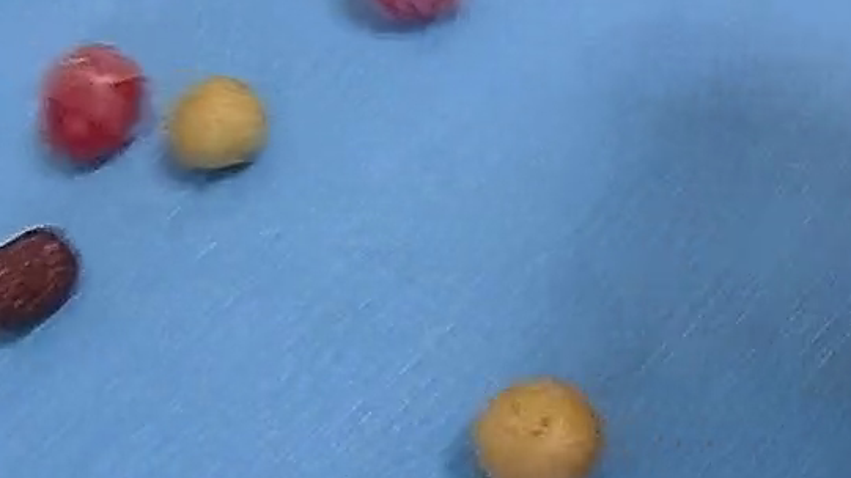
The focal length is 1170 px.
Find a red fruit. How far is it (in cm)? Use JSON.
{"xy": [93, 98], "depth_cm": 31.2}
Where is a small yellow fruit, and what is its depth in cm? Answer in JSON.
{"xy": [216, 121], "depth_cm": 30.2}
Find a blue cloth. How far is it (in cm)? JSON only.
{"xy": [820, 268], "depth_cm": 26.4}
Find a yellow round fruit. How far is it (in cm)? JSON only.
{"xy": [535, 437], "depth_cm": 23.8}
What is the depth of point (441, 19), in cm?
32.6
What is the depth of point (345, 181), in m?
0.304
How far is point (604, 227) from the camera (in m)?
0.282
